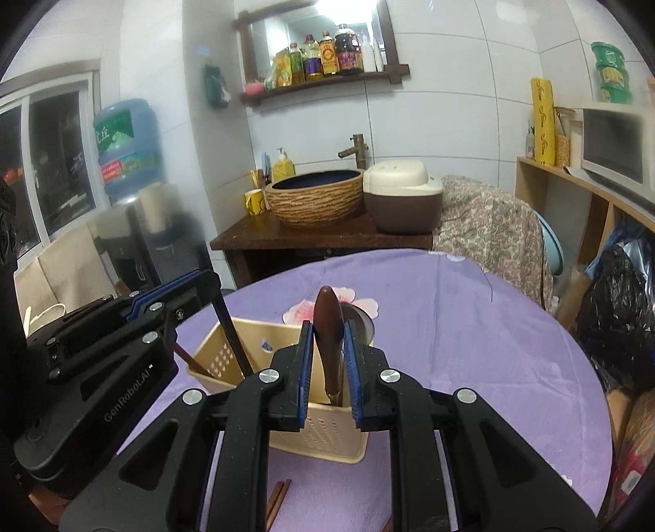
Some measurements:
Looking through the camera, the spoon at (327, 327) is about 12.0 cm away.
Measured from the camera, the round purple flowered table at (471, 327) is 34.4 cm away.
Of the cream plastic utensil basket at (229, 352) and the spot at pixel (433, 253), the one in front from the camera's view is the cream plastic utensil basket at (229, 352).
The difference in camera distance, the spot at pixel (232, 319) minus the spot at pixel (303, 364), is 13.1 cm.
The estimated distance from the cream plastic utensil basket at (229, 352) to the round purple flowered table at (471, 327) is 34.5 cm.
Between the spot at pixel (307, 191) and the spoon at (327, 327), the distance is 67.0 cm.
